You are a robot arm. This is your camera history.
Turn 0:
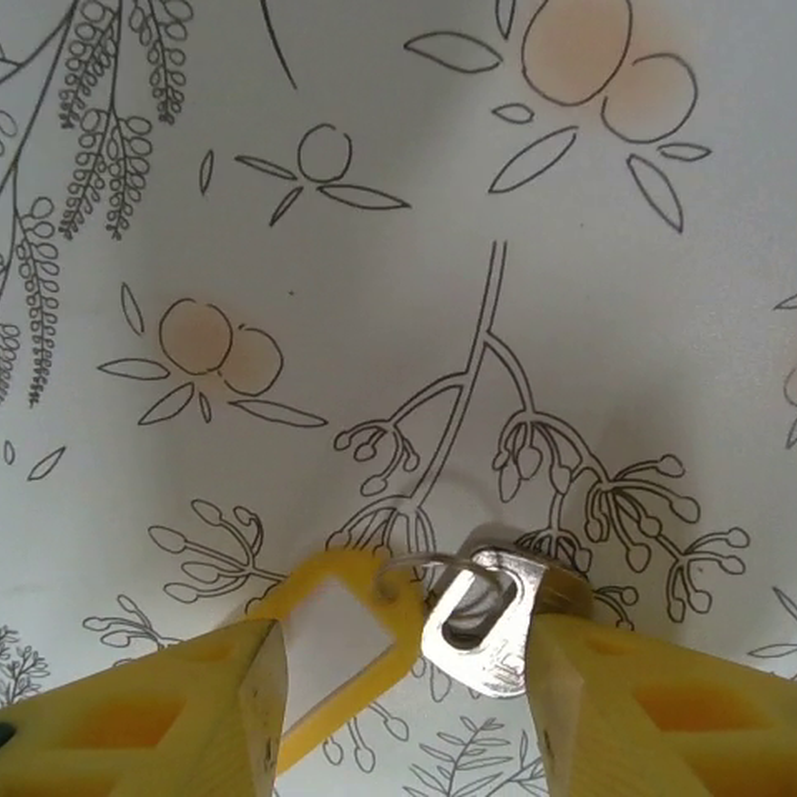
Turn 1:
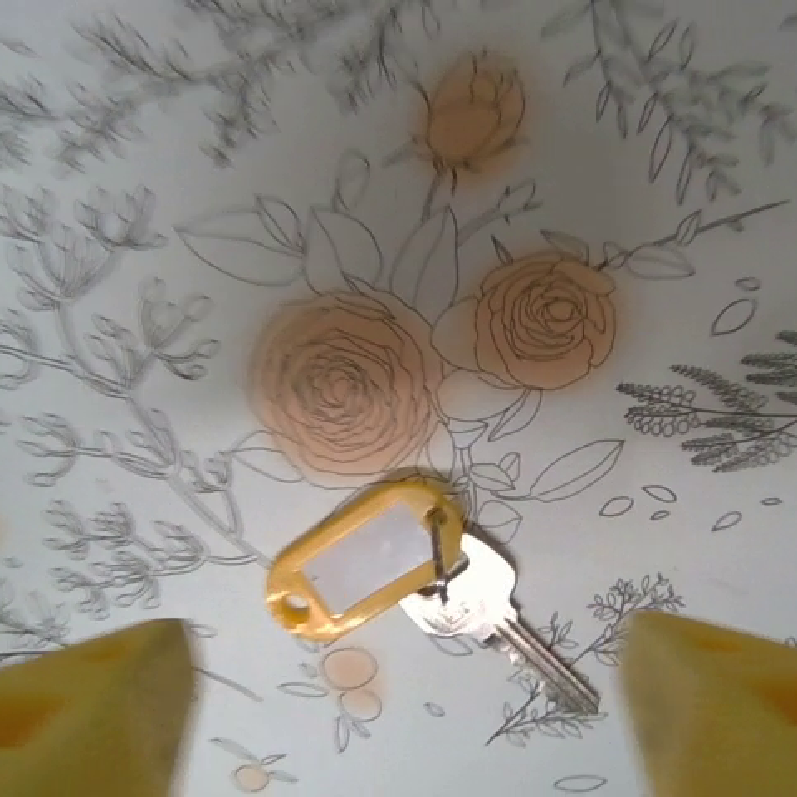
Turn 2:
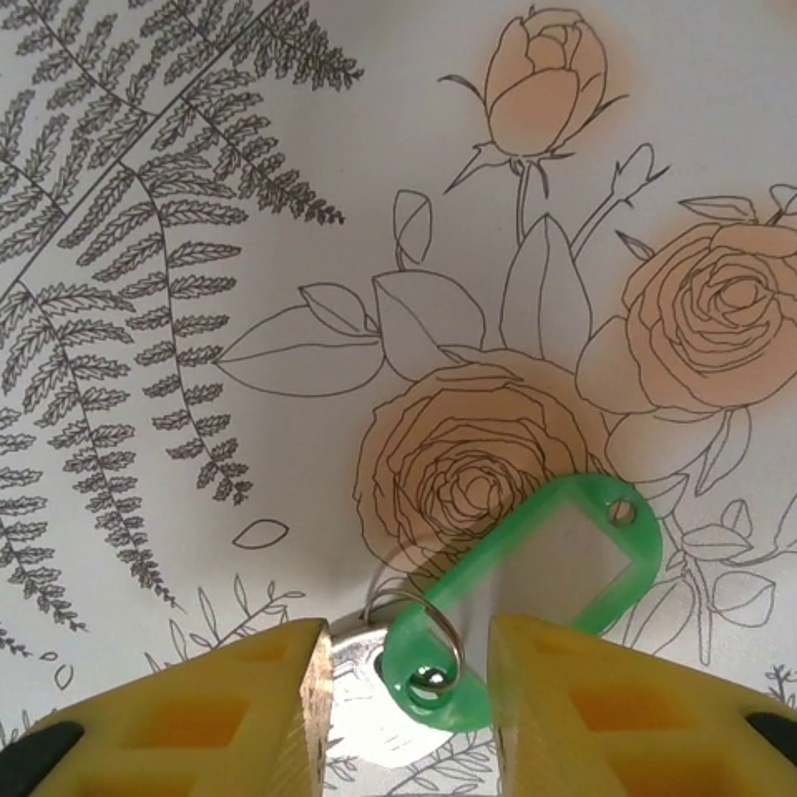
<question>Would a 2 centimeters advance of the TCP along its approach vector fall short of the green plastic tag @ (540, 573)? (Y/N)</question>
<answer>N.</answer>
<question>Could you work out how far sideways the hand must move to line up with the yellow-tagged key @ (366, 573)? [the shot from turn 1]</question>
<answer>Left 0.9 centimeters.</answer>
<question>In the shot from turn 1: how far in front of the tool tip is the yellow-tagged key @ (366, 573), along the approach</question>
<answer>4.1 centimeters.</answer>
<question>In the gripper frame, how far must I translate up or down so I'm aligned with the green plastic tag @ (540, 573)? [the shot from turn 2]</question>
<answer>Up 0.6 centimeters.</answer>
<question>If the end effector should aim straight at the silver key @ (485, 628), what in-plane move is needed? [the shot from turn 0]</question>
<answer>Right 1.1 centimeters / up 0.1 centimeters.</answer>
